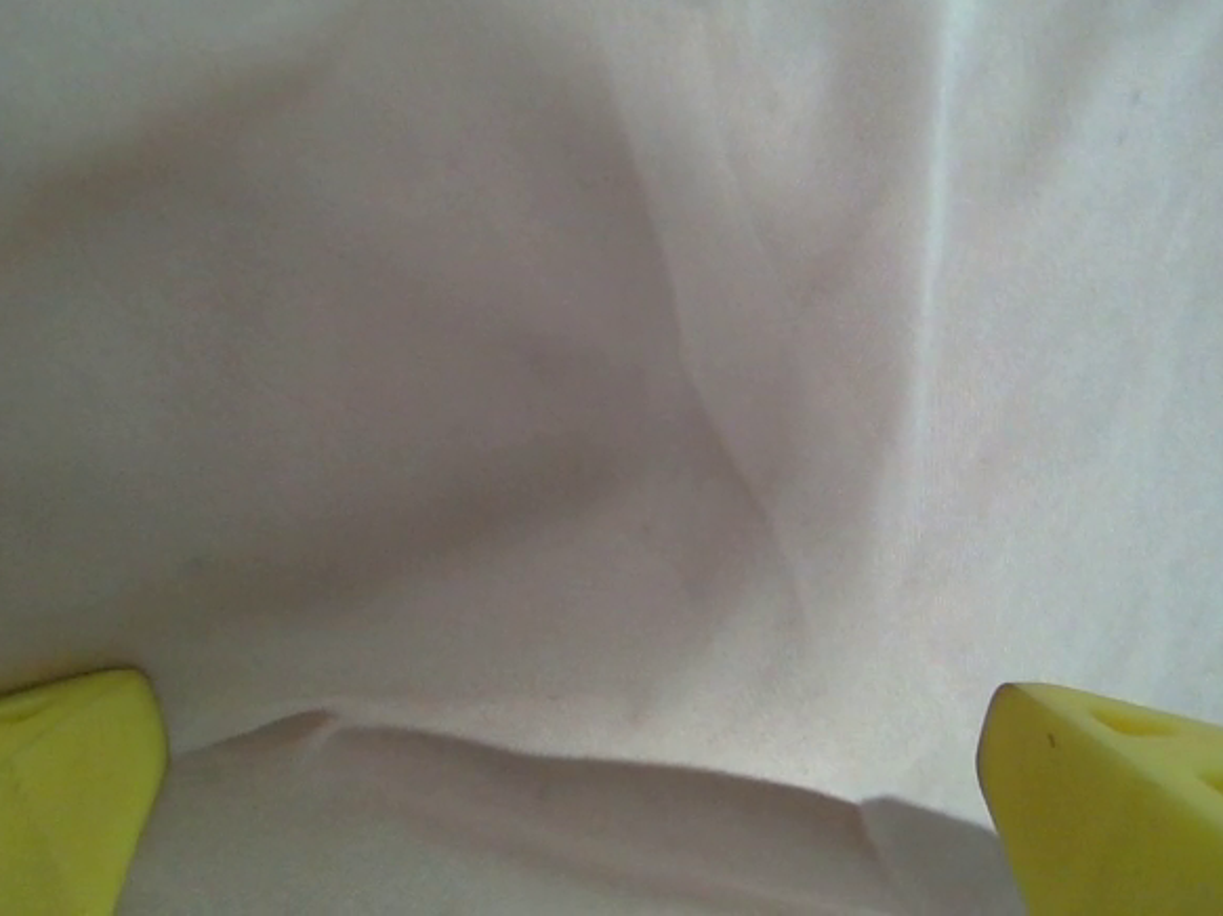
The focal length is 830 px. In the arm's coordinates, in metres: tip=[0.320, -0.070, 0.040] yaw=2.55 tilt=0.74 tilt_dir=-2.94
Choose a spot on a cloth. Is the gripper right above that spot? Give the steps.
Cloth: at (549, 354)
Where the gripper would land: (456, 664)
Gap right in the picture ≈ 0.015 m
Gap up in the picture ≈ 0.046 m
Picture right, in the arm's axes = (cos(yaw), sin(yaw)) = (cos(2.55), sin(2.55)) = (-0.830, 0.558)
Picture up, in the arm's axes = (-sin(yaw), cos(yaw)) = (-0.558, -0.830)
Move = gap right · picture right + gap up · picture up = 0.015 · (-0.830, 0.558) + 0.046 · (-0.558, -0.830) = (-0.038, -0.030) m
New position = tip + move = (0.320, -0.070) + (-0.038, -0.030) = (0.282, -0.100) m
Distance to move = √((-0.038)² + (-0.030)²) = 0.048 m
Lined up (within 0.02 m)? 0.048 ≥ 0.02, so no
